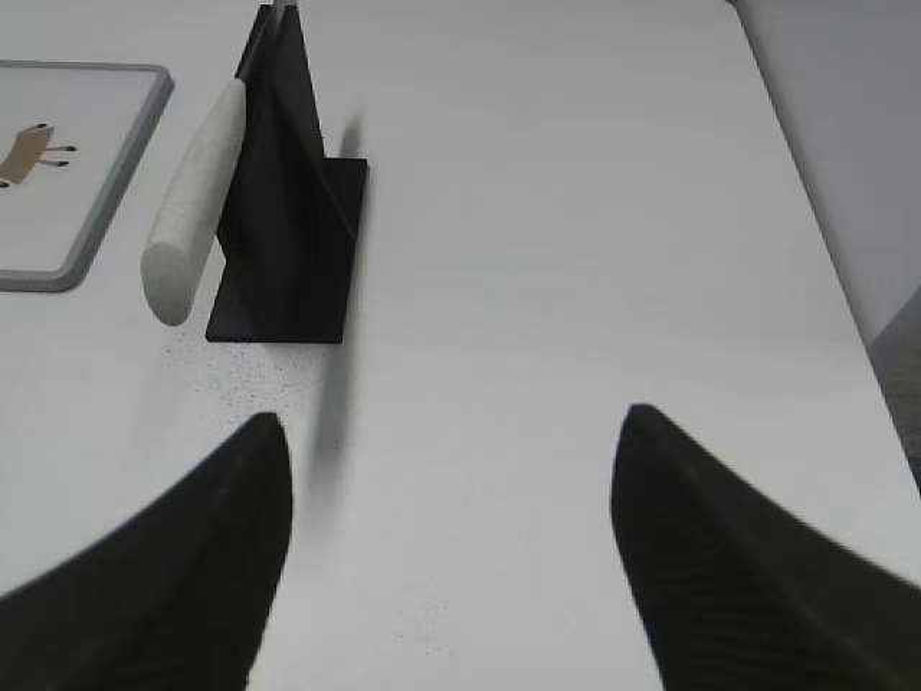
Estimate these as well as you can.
1. Which way should you move, and how far in each direction, so you point directly at the knife handle located at [193, 202]? Answer in a sentence.
The end effector points straight at the knife handle located at [193, 202] after shifting 97 millimetres to the left and 2 millimetres up.
2. Is the separation between the stand located at [295, 216] and the tool tip below 130 millimetres? Reply YES or NO.
NO.
3. How far ahead of the fingertips, in the direction they point, is the knife handle located at [193, 202]? Answer in a sentence.
The fingertips would draw level with the knife handle located at [193, 202] after a forward move of 167 millimetres.
